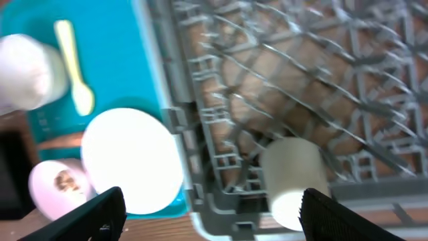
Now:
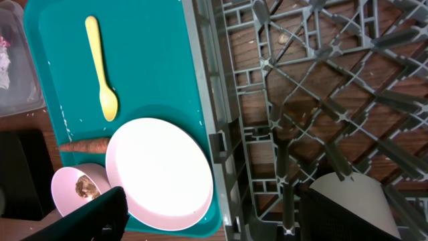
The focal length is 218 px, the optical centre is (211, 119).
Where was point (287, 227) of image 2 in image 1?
[237, 185]
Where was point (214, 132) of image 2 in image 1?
[166, 107]
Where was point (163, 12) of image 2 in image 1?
[128, 13]
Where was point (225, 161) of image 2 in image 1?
[182, 134]
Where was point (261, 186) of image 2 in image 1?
[223, 161]
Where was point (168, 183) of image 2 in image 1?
[142, 169]
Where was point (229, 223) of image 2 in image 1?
[189, 188]
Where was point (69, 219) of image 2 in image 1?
on the gripper
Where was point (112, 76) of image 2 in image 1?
[88, 74]
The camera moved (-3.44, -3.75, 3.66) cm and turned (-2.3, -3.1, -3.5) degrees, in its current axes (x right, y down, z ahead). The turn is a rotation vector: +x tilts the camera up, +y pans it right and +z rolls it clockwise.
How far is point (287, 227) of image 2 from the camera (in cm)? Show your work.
Match in image 1: (237, 185)
Lens distortion: small
Corrected for the turn = (237, 185) rotated by (2.3, 3.1, 3.5) degrees = (245, 178)
Parallax in y = 178 − 227 = -49 px
Pixels from centre = 178 − 119 = 59 px
Depth = (focal length × move down − pixels from centre × move ahead) / parallax = (218 × (-3.75) − 59 × 3.66) / (-49) = (-817.5 − 215.94) / (-49) = -1033.44 / (-49) = 21.1 cm
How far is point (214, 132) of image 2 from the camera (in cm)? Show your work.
Match in image 1: (166, 107)
Lens distortion: small
Corrected for the turn = (166, 107) rotated by (2.3, 3.1, 3.5) degrees = (179, 96)
Parallax in y = 96 − 132 = -36 px
Pixels from centre = 96 − 119 = -23 px
Depth = (focal length × move down − pixels from centre × move ahead) / parallax = (218 × (-3.75) − (-23) × 3.66) / (-36) = (-817.5 − (-84.18)) / (-36) = -733.32 / (-36) = 20.4 cm
